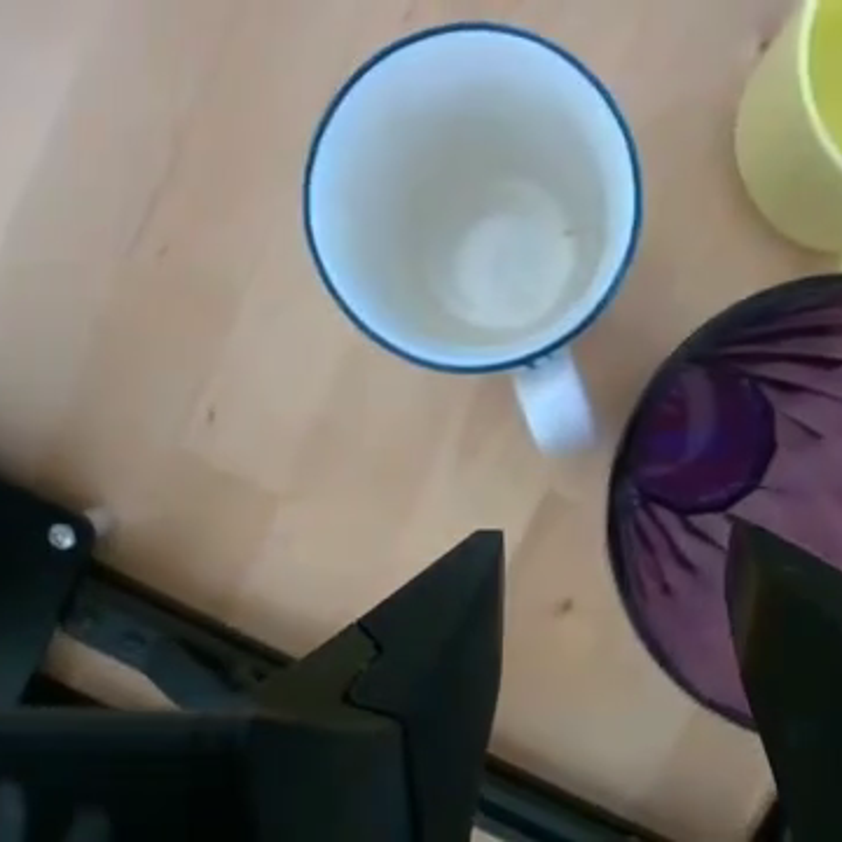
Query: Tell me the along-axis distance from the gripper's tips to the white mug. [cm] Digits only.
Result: 20
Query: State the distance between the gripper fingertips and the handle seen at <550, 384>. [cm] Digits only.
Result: 10
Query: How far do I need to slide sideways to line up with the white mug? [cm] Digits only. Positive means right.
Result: -3
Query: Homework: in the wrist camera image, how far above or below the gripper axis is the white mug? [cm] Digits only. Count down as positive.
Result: -3
